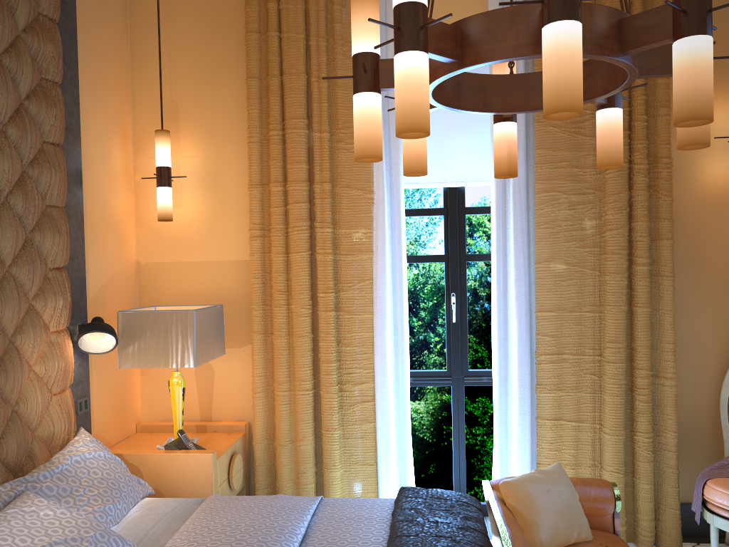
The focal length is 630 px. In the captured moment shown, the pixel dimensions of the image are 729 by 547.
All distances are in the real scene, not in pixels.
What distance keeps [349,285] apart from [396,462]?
1.11m

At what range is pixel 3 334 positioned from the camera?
2569mm

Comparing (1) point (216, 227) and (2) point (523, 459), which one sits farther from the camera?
(1) point (216, 227)

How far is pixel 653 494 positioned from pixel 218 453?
7.97ft

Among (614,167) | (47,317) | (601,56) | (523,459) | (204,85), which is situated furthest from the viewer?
(204,85)

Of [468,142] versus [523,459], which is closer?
[523,459]

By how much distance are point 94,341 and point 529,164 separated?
257 centimetres

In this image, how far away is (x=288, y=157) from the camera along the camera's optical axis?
144 inches

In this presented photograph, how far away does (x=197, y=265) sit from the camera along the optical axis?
394 centimetres

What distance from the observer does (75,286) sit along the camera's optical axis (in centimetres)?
317

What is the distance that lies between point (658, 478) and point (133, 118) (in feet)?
12.5

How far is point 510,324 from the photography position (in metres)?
3.67

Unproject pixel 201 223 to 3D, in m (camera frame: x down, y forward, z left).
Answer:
(-0.39, 3.93, 1.01)

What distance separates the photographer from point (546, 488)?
9.03 feet

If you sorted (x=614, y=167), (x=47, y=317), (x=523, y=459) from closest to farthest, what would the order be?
(x=614, y=167) → (x=47, y=317) → (x=523, y=459)

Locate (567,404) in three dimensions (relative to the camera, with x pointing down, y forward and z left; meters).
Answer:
(0.68, 3.64, -1.17)

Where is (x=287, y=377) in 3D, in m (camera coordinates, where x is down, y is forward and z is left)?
(0.53, 3.71, 0.45)

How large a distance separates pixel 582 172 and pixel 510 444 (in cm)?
163

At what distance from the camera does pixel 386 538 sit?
2.48m

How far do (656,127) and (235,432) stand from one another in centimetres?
301

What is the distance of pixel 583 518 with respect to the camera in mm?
2758

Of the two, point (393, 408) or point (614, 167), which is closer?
point (614, 167)

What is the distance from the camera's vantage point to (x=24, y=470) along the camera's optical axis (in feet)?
8.85
